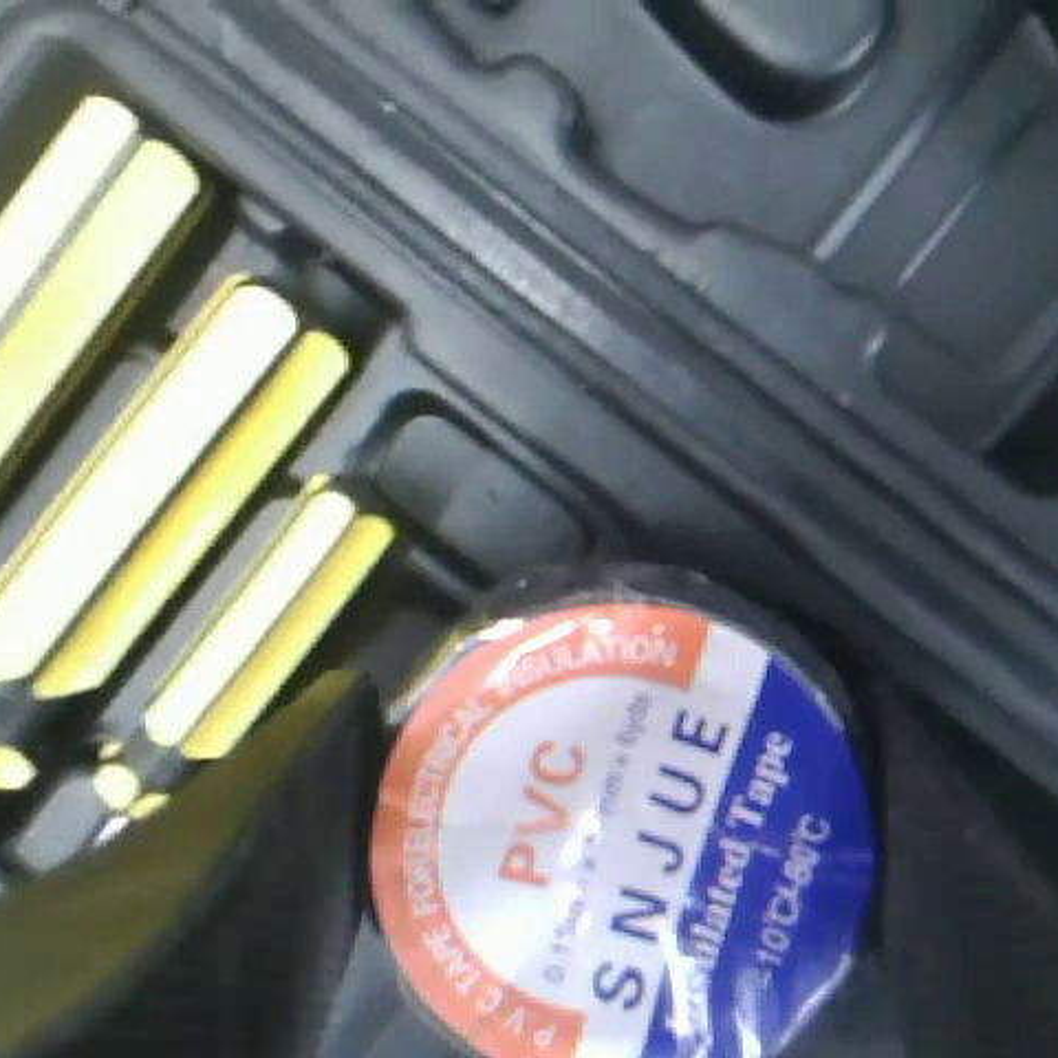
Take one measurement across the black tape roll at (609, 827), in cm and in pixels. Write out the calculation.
Real span ≈ 5.0 cm
Edge pixels: (373, 824), (873, 824)
Apparent span = 873 − 373 = 500 px
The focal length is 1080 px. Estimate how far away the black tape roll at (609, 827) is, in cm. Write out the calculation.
Depth = focal length × real span / apparent span = 1080 × 5.0 / 500 = 10.8 cm
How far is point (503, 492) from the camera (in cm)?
15.0
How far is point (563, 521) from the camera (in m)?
0.150
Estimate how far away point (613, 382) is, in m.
0.132
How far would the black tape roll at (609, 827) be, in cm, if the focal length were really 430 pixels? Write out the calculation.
Depth = focal length × real span / apparent span = 430 × 5.0 / 500 = 4.3 cm
